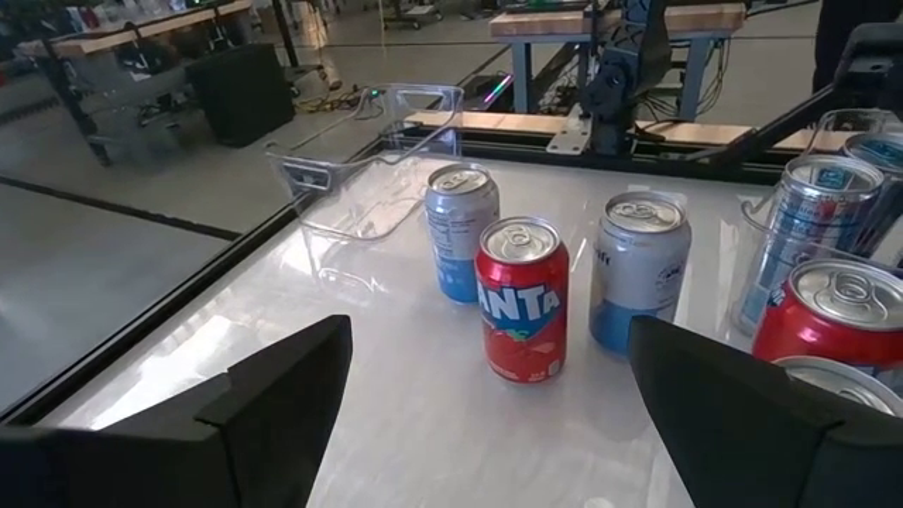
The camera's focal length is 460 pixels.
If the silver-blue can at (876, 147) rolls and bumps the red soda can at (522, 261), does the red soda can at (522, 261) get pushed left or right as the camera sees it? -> left
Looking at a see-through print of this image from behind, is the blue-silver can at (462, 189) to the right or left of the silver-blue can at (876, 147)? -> right
